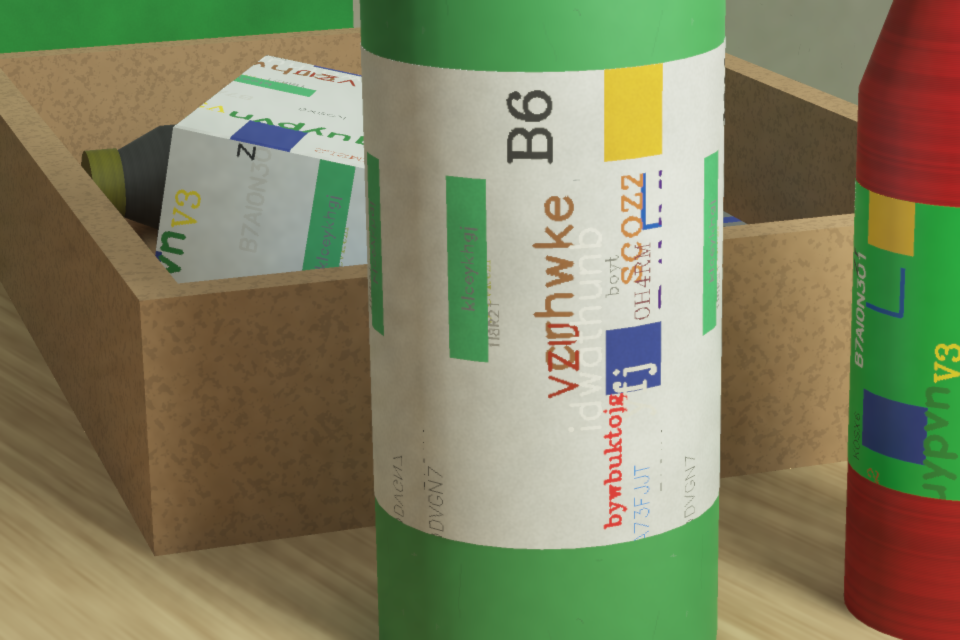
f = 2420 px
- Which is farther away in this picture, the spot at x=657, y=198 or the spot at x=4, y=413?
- The spot at x=4, y=413.
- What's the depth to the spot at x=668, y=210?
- 0.563 meters.
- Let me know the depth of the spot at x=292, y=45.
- 1.056 meters.
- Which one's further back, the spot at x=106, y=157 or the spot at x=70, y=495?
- The spot at x=106, y=157.
